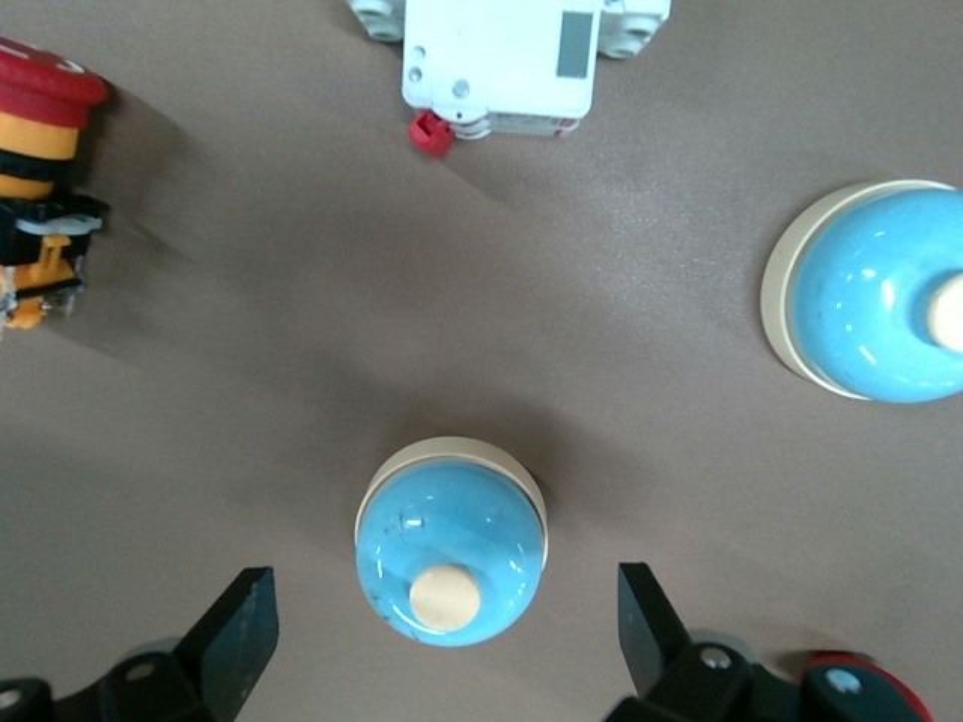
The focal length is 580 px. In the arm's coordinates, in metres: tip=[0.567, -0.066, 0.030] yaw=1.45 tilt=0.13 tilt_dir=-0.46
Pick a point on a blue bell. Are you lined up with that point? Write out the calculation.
Blue bell: at (452, 545)
Where the gripper would land: (446, 575)
Offset right in the image ≈ 0.002 m
Offset up in the image ≈ 0.008 m
Image right, in the arm's axes = (cos(yaw), sin(yaw)) = (cos(1.45), sin(1.45)) = (0.121, 0.993)
Image up, in the arm's axes = (-sin(yaw), cos(yaw)) = (-0.993, 0.121)
Move = offset right × image right + offset up × image up = 0.002 × (0.121, 0.993) + 0.008 × (-0.993, 0.121) = (-0.008, 0.003) m
Goal = tip + move = (0.567, -0.066) + (-0.008, 0.003) = (0.559, -0.063) m
Distance to move = √((-0.008)² + 0.003²) = 0.009 m
Lined up (within 0.02 m)? 0.009 < 0.02, so yes
